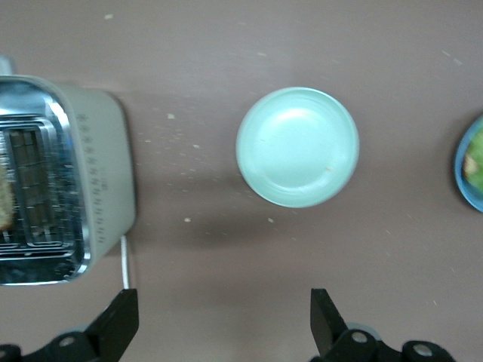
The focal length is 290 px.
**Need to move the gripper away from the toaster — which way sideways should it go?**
right

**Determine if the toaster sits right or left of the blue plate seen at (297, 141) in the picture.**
left

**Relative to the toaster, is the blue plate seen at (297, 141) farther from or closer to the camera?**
farther

